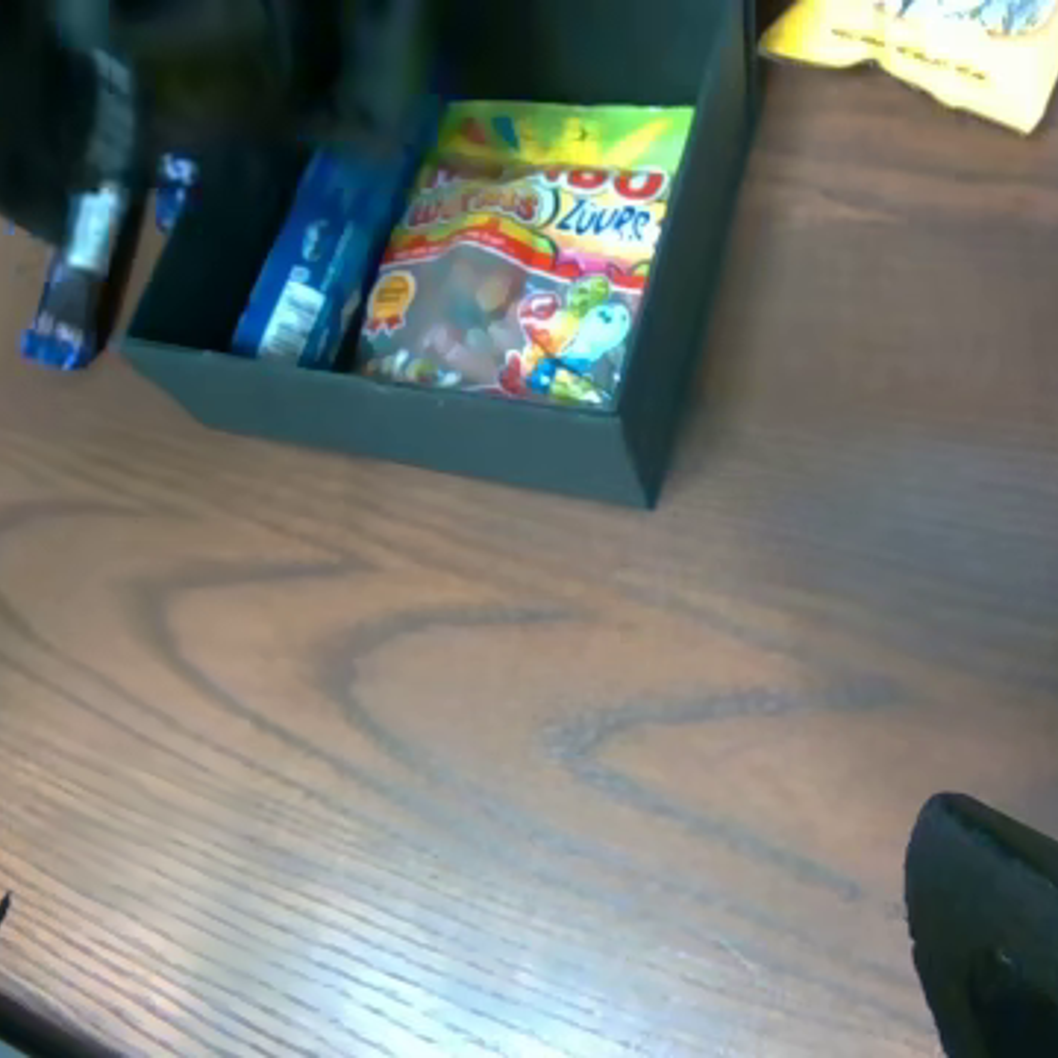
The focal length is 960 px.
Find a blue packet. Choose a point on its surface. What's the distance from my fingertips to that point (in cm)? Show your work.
Where the fingertips would meet: pixel (427, 874), depth ≈ 9.5 cm
Blue packet: pixel (357, 186), depth ≈ 40.5 cm
Ahead = object depth - fingertip depth = 40.5 - 9.5 = 31.0 cm
Right of the fingertips ≈ -3.1 cm
Down from the fingertips ≈ -17.8 cm
Straight-line distance = √(ahead² + right² + down²) = √(31.0² + (-3.1)² + (-17.8)²) = 35.9 cm
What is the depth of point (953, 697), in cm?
30.1
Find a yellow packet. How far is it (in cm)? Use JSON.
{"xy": [977, 48], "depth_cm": 35.2}
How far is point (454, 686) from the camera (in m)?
0.355
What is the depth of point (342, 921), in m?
0.338
